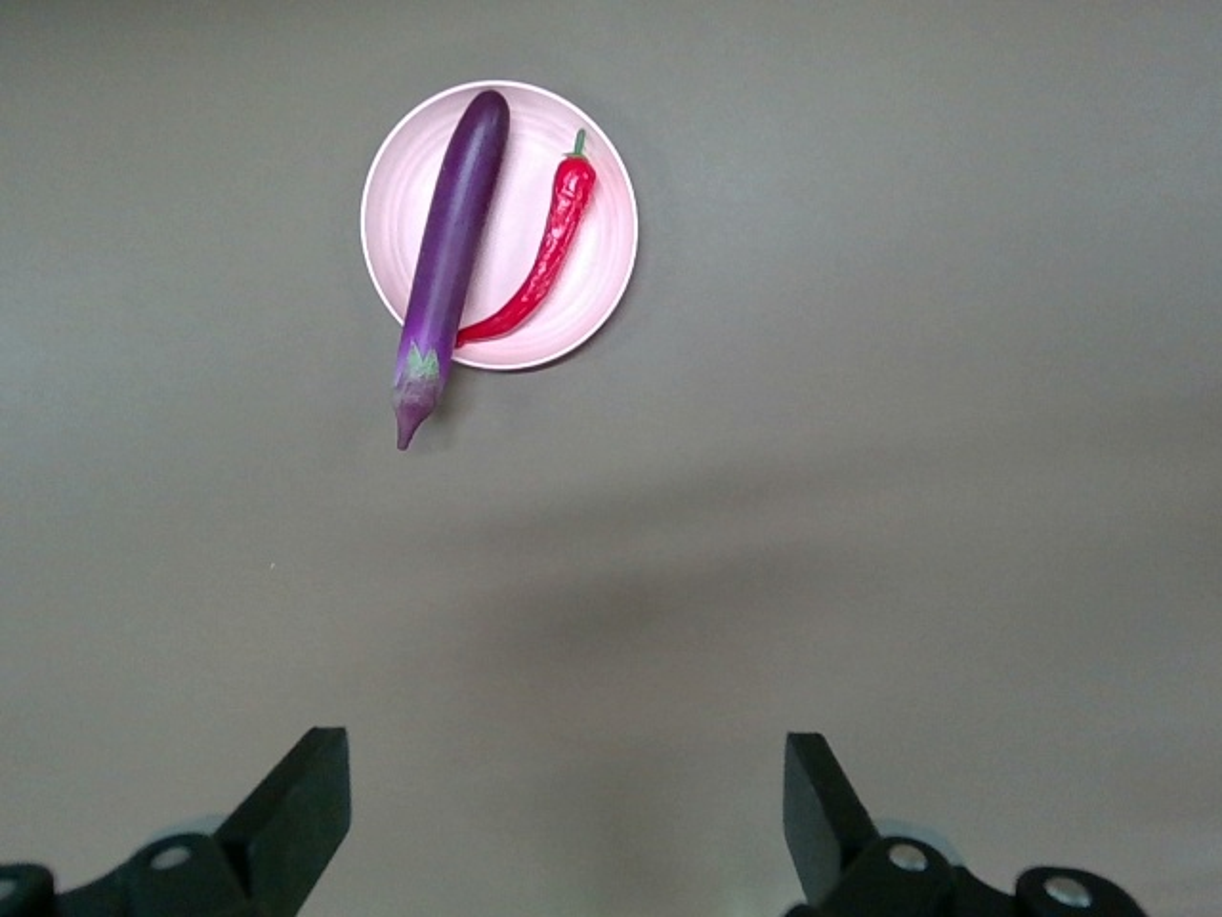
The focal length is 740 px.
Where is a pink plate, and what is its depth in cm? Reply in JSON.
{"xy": [545, 123], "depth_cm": 52.0}
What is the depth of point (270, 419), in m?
0.572
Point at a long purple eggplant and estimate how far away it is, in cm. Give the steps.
Location: (472, 157)
Edges: (400, 448), (489, 90)
Span in the image = √((489 - 400)² + (448 - 90)²) = 369 px
Physical span ≈ 25.2 cm
Depth = focal length × physical span / span in the image = 740 × 25.2 / 369 = 50.5 cm
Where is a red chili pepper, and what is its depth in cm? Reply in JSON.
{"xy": [575, 172], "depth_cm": 51.4}
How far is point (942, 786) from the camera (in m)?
0.615
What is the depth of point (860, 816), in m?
0.117
